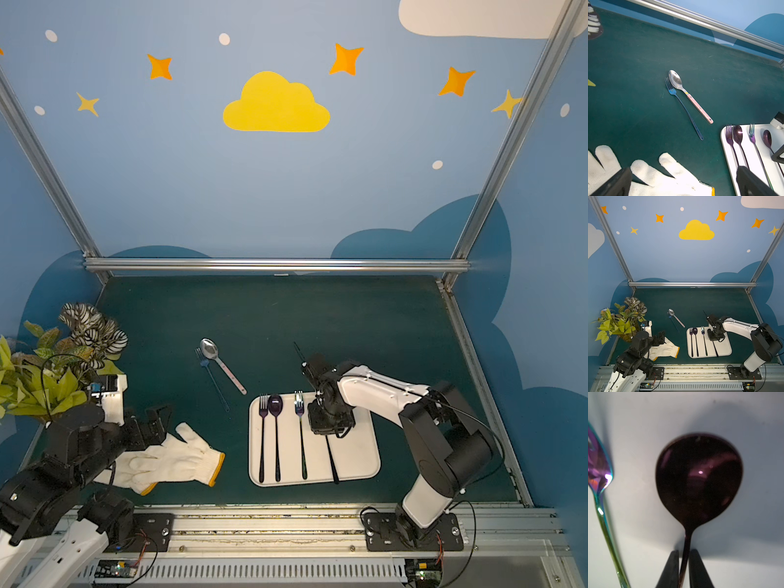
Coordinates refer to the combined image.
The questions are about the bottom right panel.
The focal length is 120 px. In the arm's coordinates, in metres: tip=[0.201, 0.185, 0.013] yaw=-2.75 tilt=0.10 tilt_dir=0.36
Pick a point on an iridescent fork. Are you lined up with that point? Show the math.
Iridescent fork: pixel (593, 465)
Spot straight below the gripper: (687, 559)
Offset right in the image ≈ -0.057 m
Offset up in the image ≈ 0.070 m
Image right, in the arm's axes = (cos(yaw), sin(yaw)) = (cos(-2.75), sin(-2.75)) = (-0.924, -0.382)
Image up, in the arm's axes = (-sin(yaw), cos(yaw)) = (0.382, -0.924)
Move = offset right · image right + offset up · image up = -0.057 · (-0.924, -0.382) + 0.070 · (0.382, -0.924) = (0.079, -0.043) m
New position = tip + move = (0.201, 0.185) + (0.079, -0.043) = (0.280, 0.142) m
Distance to move = √(0.079² + (-0.043)²) = 0.090 m
Lined up (within 0.02 m)? 0.090 ≥ 0.02, so no
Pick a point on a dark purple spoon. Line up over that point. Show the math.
Dark purple spoon: pixel (699, 479)
Spot straight below the gripper: (687, 559)
Offset right in the image ≈ 0.005 m
Offset up in the image ≈ 0.065 m
Image right, in the arm's axes = (cos(yaw), sin(yaw)) = (cos(-2.75), sin(-2.75)) = (-0.924, -0.382)
Image up, in the arm's axes = (-sin(yaw), cos(yaw)) = (0.382, -0.924)
Move = offset right · image right + offset up · image up = 0.005 · (-0.924, -0.382) + 0.065 · (0.382, -0.924) = (0.020, -0.062) m
New position = tip + move = (0.201, 0.185) + (0.020, -0.062) = (0.221, 0.123) m
Distance to move = √(0.020² + (-0.062)²) = 0.065 m
Lined up before the move (within 0.02 m)? 0.065 ≥ 0.02, so no
